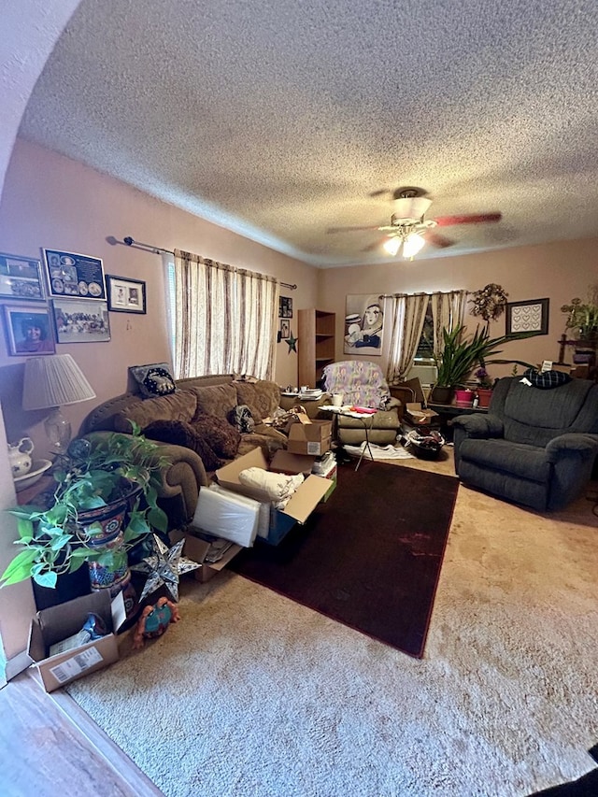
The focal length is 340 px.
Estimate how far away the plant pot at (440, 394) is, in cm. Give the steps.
Endpoints: (430, 395), (454, 395)
Real span ≈ 31.2 cm
Apparent span = 454 − 430 = 24 px
Distance = focal length × real span / apparent span = 340 × 31.2 / 24 = 442.0 cm
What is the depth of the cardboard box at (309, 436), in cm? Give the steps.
Endpoints: (287, 438), (331, 438)
Real span ≈ 33.9 cm
Apparent span = 331 − 287 = 44 px
Distance = focal length × real span / apparent span = 340 × 33.9 / 44 = 262.0 cm
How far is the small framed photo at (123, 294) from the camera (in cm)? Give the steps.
Endpoints: (106, 294), (146, 294)
Real span ≈ 30.1 cm
Apparent span = 146 − 106 = 40 px
Distance = focal length × real span / apparent span = 340 × 30.1 / 40 = 255.8 cm
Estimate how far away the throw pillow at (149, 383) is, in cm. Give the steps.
Endpoints: (128, 382), (175, 382)
Real span ≈ 37.6 cm
Apparent span = 175 − 128 = 47 px
Distance = focal length × real span / apparent span = 340 × 37.6 / 47 = 272.0 cm
